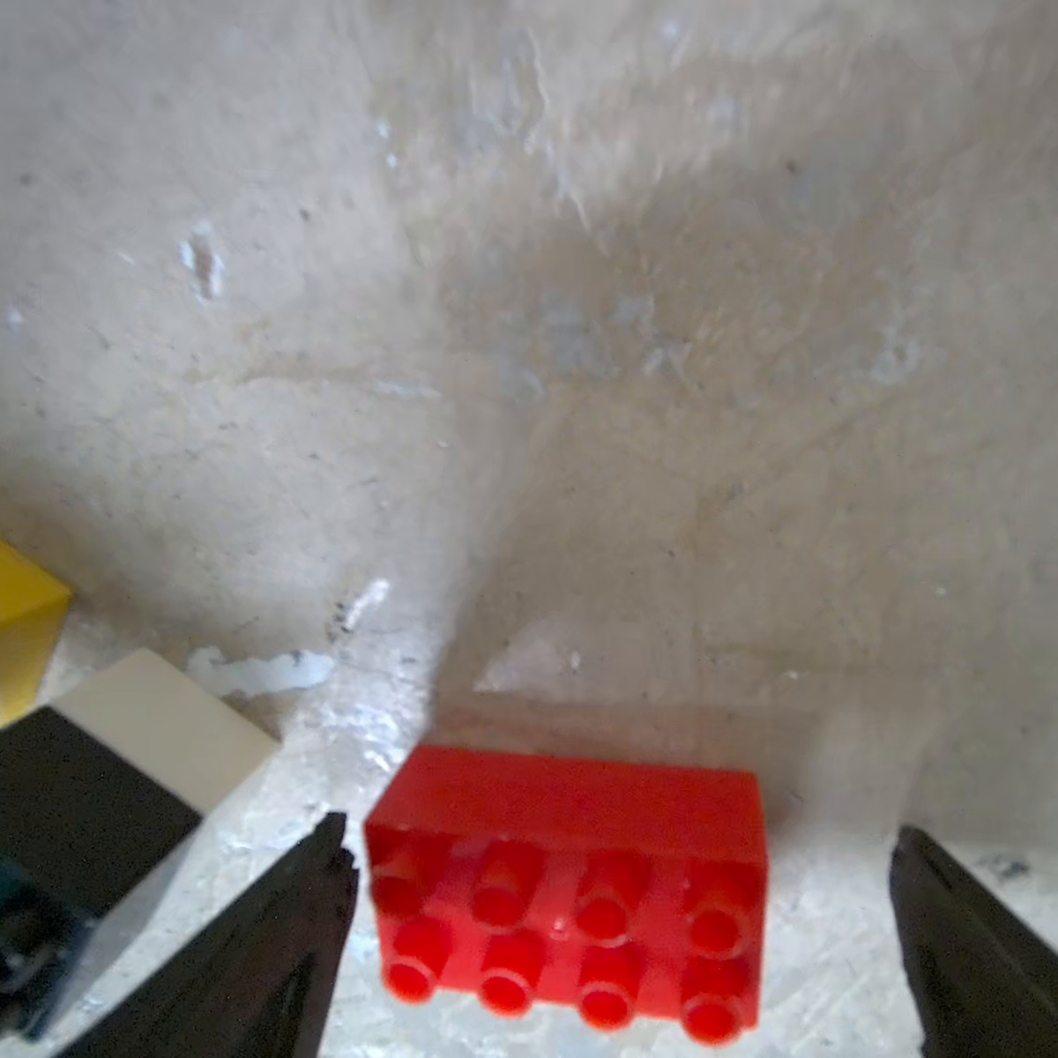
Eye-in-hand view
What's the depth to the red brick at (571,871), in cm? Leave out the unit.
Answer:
9.2
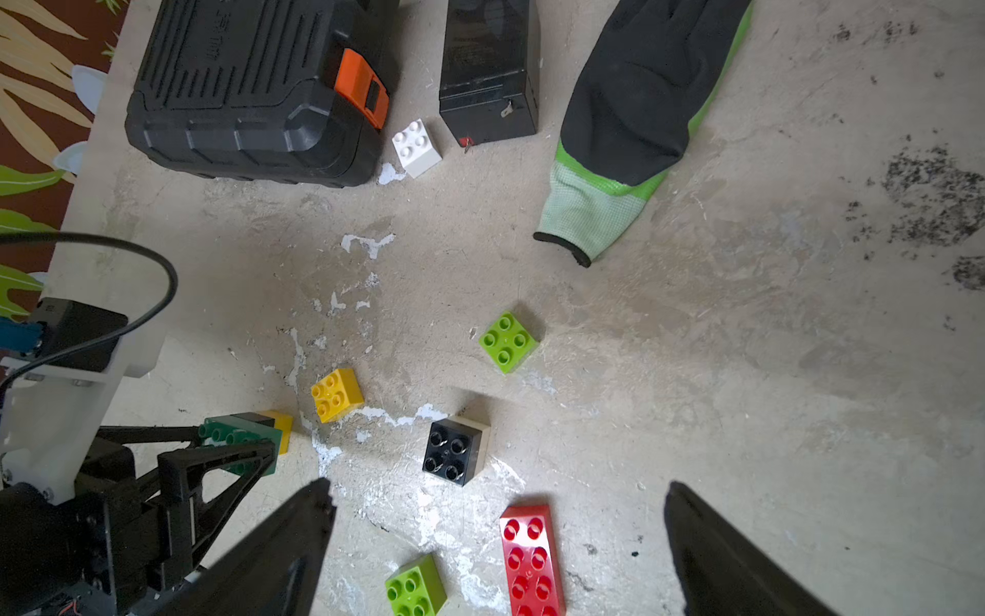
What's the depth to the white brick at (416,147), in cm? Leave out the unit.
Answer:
30.3
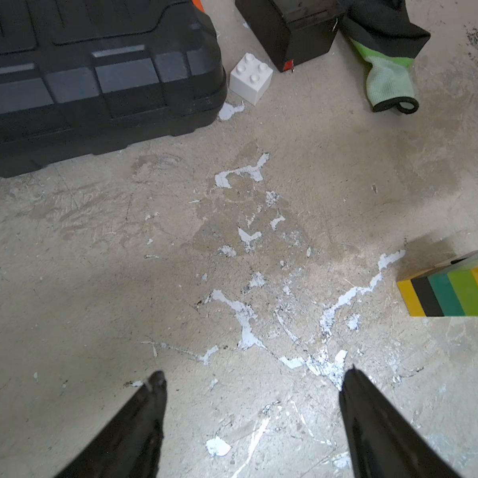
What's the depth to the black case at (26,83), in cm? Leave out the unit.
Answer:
16.0
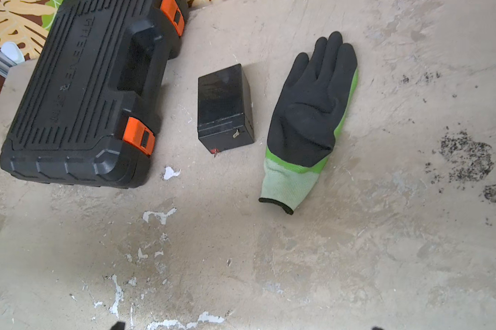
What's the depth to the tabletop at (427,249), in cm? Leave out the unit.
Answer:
26.7
